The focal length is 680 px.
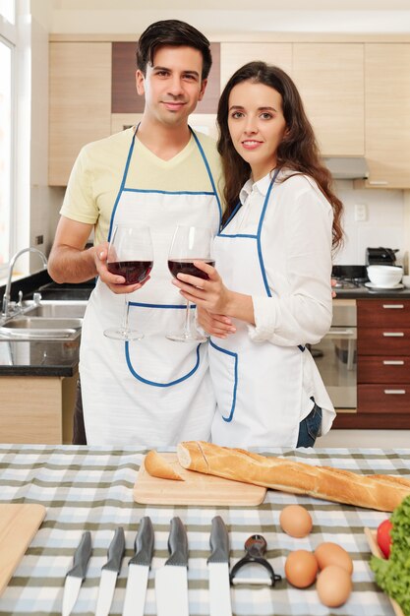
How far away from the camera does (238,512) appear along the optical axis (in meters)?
1.01

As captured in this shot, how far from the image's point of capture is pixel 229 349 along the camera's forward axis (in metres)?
1.57

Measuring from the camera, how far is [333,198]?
159cm

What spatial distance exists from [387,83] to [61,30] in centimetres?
206

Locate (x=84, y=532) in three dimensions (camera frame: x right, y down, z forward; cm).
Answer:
(-17, 31, 93)

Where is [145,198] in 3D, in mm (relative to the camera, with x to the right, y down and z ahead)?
(-147, -269, 1660)

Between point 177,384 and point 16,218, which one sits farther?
point 16,218

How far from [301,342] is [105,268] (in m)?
0.49

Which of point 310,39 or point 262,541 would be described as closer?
point 262,541

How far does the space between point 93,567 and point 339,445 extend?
3186 mm

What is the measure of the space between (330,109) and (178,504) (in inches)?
141

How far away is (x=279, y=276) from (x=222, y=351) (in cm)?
23

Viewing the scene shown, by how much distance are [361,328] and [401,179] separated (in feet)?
3.24

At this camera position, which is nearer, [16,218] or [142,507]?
[142,507]

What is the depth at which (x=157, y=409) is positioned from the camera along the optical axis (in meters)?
1.67

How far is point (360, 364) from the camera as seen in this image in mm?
3945

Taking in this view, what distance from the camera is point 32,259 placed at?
3.87 m

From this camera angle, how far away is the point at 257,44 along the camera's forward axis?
4.14 m

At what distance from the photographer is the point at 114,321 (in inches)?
66.7

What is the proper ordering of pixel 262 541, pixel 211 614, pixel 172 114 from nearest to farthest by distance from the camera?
pixel 211 614, pixel 262 541, pixel 172 114

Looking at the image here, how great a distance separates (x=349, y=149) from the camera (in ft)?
13.6

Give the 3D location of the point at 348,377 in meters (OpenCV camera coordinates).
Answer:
(0.84, 0.40, 3.94)

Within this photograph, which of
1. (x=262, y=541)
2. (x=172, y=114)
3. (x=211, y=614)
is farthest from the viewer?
(x=172, y=114)
